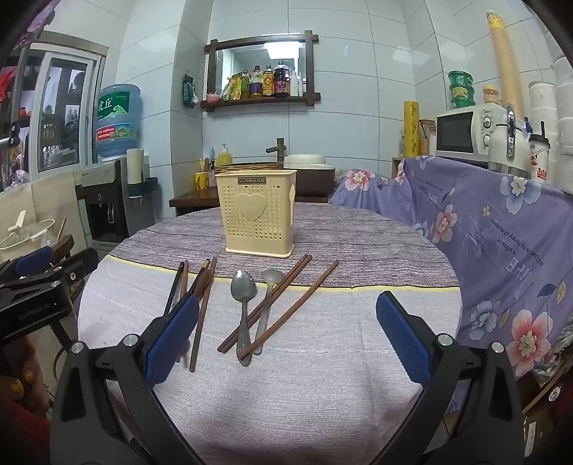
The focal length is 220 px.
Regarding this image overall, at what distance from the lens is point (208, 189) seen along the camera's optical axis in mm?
1230

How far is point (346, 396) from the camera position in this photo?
14.5cm

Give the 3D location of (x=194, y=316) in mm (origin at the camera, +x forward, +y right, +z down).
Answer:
(97, -46, 43)

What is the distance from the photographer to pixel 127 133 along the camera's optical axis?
0.814 metres

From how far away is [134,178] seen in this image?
0.828m

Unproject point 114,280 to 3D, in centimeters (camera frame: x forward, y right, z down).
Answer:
(30.5, -31.7, 9.2)

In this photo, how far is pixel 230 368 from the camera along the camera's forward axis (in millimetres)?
178

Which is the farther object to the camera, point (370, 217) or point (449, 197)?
point (449, 197)

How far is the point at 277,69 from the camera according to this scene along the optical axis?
1.074m

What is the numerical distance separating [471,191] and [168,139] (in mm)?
1374

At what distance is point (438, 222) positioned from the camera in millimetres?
740

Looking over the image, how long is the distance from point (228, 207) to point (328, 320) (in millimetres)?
264

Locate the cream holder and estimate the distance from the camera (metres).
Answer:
(258, 214), 0.387 metres

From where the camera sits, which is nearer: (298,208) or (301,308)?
(301,308)

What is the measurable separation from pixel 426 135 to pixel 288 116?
0.866 metres

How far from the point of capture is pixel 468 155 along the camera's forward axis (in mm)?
646

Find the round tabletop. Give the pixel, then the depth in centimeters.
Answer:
[322, 393], 15.1 centimeters

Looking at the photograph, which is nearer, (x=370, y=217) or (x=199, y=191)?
(x=370, y=217)

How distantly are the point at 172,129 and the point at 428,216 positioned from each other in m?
1.341
